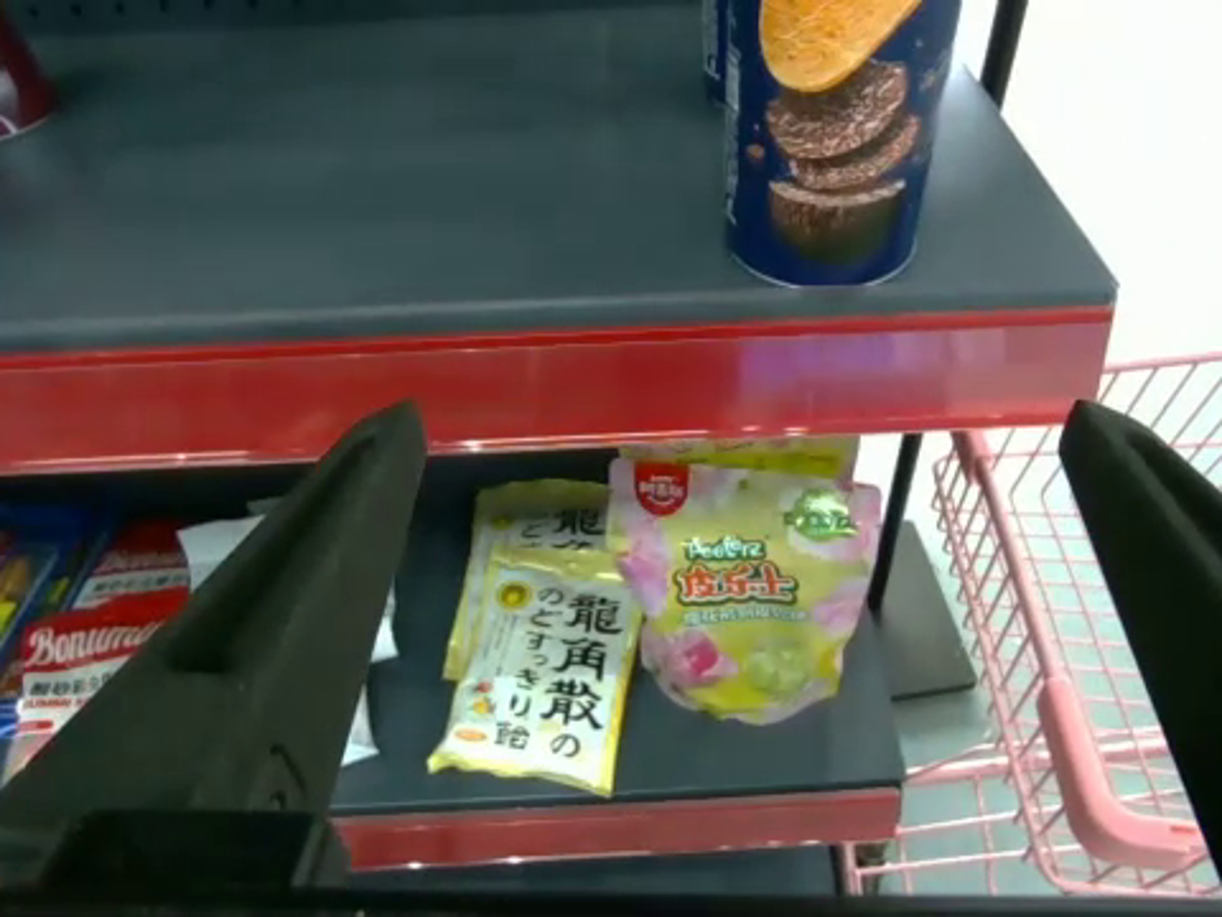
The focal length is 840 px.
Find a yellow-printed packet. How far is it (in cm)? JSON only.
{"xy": [538, 701], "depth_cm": 60.8}
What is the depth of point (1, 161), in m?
0.369
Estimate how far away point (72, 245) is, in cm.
31.1
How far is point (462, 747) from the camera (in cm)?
59.2
